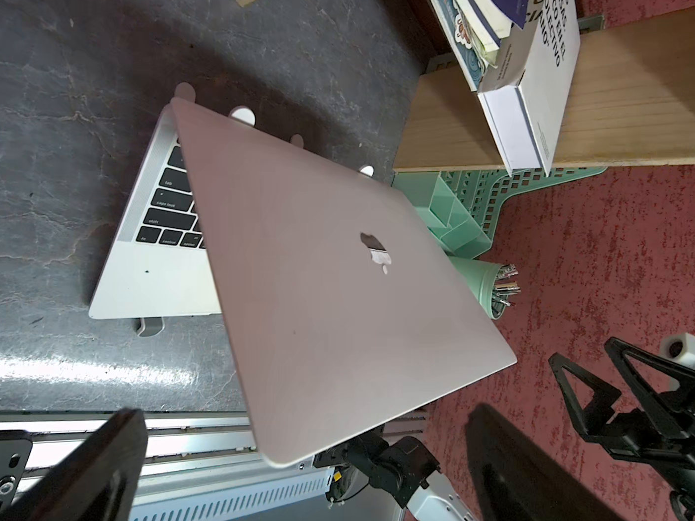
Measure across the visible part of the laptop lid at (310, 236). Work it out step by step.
Real size ≈ 20.5 cm
Edges: (264, 134), (393, 418)
Apparent size = sqrt((393 - 264)^2 + (418 - 134)^2) = 312 px
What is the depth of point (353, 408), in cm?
15.3
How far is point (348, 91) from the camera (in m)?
0.543
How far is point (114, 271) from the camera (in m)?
0.288
